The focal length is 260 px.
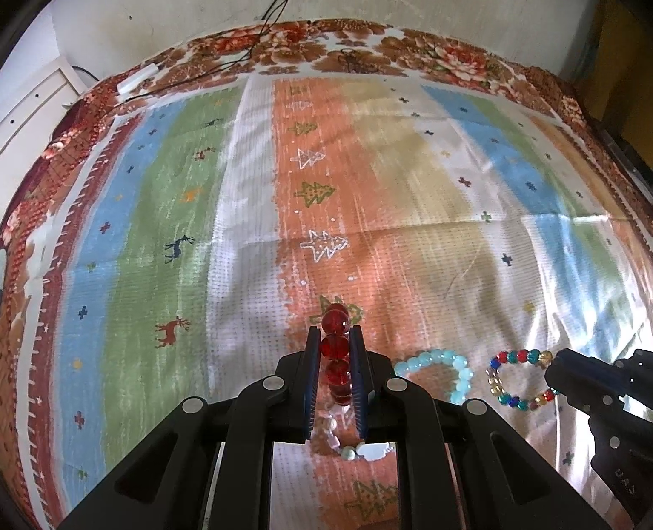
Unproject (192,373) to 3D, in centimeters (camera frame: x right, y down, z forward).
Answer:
(-10.5, 8.4, 17.2)

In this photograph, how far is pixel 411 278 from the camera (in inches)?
8.86

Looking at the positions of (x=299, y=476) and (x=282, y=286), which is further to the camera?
(x=282, y=286)

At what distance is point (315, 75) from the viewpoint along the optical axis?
45.2 centimetres

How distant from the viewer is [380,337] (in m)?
0.198

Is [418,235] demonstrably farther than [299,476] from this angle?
Yes

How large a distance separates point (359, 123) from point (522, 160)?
299 millimetres

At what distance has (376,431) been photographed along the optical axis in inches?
2.50

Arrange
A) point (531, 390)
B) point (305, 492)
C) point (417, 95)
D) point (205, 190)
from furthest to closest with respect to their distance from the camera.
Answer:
point (417, 95)
point (205, 190)
point (531, 390)
point (305, 492)

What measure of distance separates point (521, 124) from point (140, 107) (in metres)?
0.912

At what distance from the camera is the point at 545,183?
0.314 meters

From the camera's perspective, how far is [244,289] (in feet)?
0.695

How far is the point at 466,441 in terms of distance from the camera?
0.175 ft

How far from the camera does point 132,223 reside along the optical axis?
0.246 m

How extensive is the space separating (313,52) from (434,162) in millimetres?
502

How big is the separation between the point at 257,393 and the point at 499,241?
28.3cm

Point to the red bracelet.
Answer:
[336,352]

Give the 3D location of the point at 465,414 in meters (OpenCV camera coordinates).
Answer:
(0.041, 0.044, 0.060)
